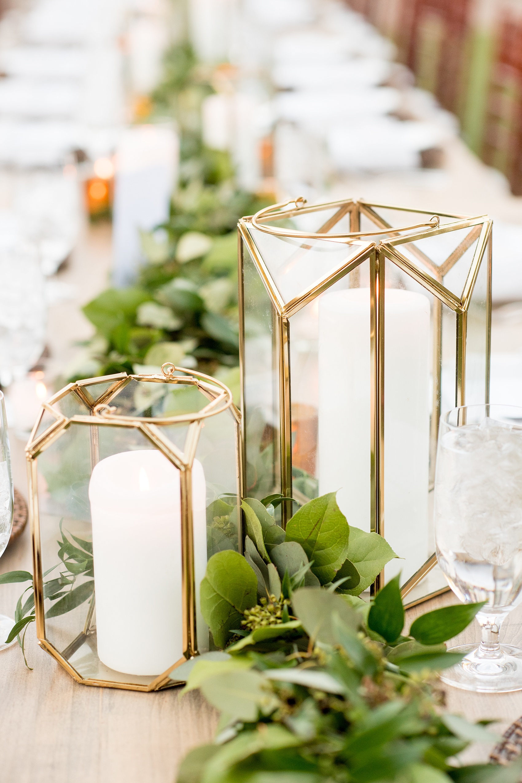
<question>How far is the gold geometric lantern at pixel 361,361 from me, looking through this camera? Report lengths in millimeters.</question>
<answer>825 millimeters</answer>
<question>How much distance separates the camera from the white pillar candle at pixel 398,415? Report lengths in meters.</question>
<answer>0.838 meters</answer>
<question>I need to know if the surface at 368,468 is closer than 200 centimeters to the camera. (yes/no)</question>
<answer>Yes</answer>
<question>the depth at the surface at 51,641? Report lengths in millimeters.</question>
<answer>801 millimeters</answer>
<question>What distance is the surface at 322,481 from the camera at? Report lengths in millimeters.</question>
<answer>868 millimeters</answer>
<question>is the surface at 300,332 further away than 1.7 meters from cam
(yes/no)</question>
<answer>No</answer>
